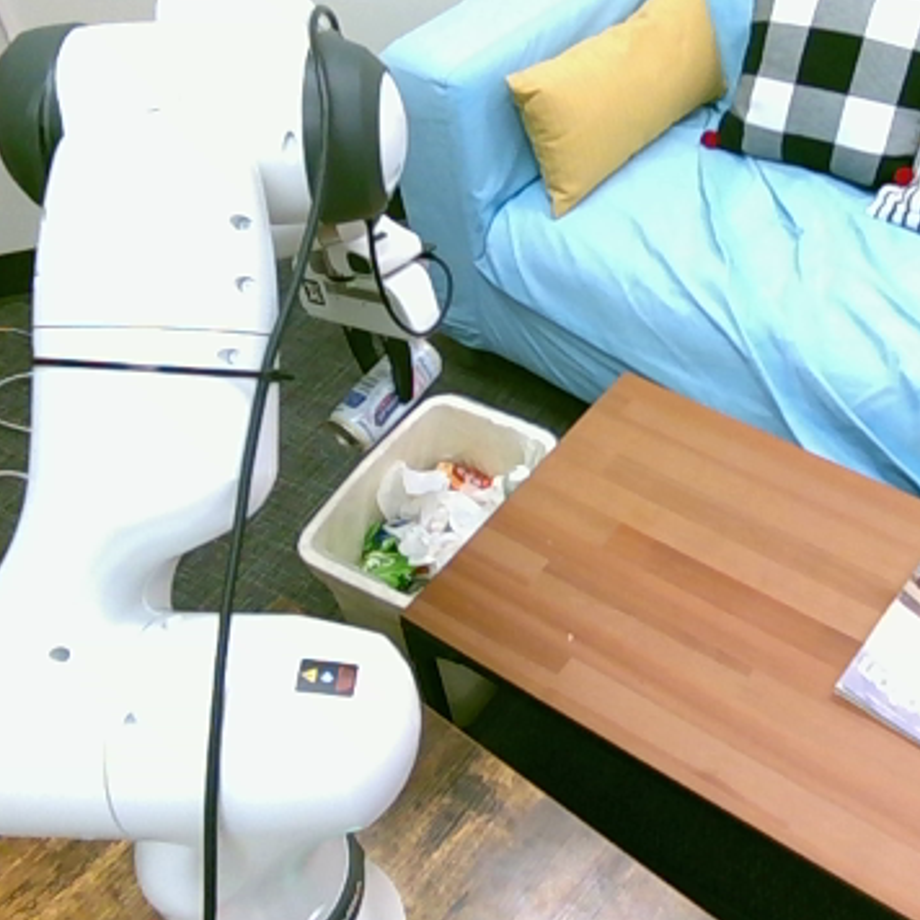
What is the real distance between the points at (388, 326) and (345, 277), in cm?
6.8
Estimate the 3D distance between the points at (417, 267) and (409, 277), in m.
0.017
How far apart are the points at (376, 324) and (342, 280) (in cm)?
5.8
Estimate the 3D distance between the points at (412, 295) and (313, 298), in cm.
16.7
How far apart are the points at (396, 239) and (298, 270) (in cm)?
15.8
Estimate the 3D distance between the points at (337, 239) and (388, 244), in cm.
8.9
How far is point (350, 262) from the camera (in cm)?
105.2
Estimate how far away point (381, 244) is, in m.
1.053
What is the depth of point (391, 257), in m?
1.044
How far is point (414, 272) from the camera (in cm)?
106.6
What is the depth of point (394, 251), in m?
1.047
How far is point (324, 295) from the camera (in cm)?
115.0
